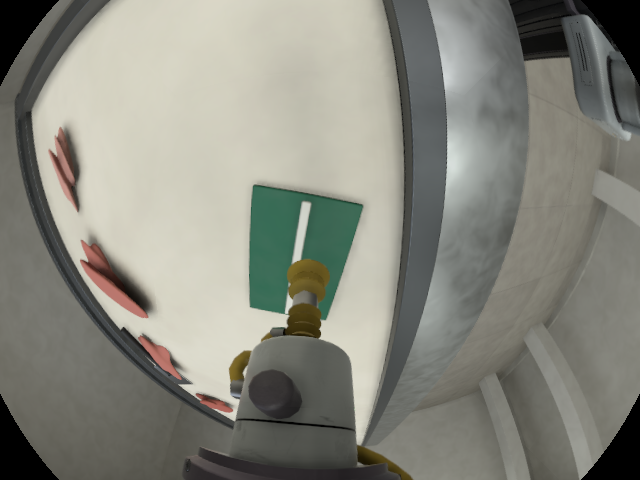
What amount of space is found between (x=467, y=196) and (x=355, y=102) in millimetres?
207

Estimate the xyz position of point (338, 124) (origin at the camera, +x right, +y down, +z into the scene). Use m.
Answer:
(0.018, -0.111, 0.185)

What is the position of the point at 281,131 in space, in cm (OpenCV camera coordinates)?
(-3.8, -10.6, 18.9)

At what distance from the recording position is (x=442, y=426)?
3.055 m

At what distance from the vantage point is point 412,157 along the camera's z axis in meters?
0.179

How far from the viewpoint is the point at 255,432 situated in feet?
0.123

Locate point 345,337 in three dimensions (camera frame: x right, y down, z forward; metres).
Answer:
(0.045, 0.171, 0.347)

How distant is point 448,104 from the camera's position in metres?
0.194

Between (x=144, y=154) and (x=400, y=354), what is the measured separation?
0.520 m

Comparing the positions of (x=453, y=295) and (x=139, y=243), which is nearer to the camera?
(x=139, y=243)

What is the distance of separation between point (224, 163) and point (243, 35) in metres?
0.143

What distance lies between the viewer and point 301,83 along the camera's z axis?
0.540 ft

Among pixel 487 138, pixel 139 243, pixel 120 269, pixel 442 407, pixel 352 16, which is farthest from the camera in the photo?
pixel 442 407

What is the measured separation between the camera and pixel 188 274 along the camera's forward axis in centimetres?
28.4

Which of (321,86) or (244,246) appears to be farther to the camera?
(244,246)

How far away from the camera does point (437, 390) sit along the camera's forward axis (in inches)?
113.69

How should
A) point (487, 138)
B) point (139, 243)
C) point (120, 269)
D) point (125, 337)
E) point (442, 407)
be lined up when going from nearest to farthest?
1. point (487, 138)
2. point (139, 243)
3. point (120, 269)
4. point (125, 337)
5. point (442, 407)

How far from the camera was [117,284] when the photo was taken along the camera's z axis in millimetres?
294

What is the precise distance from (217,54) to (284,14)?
7.9 cm

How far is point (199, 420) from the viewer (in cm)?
370.4

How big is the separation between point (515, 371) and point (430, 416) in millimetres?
2477

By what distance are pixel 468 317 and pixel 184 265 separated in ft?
1.892

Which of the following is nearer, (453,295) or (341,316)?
(341,316)
